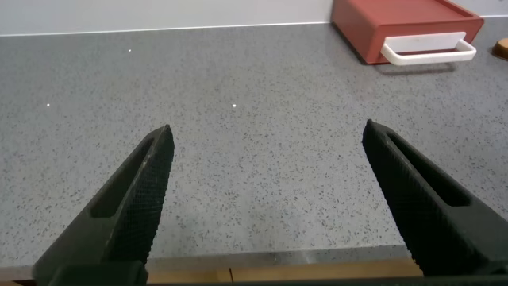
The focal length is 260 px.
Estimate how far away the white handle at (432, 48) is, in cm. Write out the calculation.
True size ≈ 15.5 cm
Edge pixels: (381, 52), (471, 46)
Size in the image = √((471 − 381)² + (52 − 46)²) = 90 px
Distance = focal length × true size ÷ size in the image = 260 × 15.5 ÷ 90 = 44.8 cm
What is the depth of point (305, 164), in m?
0.331
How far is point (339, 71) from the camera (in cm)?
48.6
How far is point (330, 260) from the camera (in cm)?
26.1
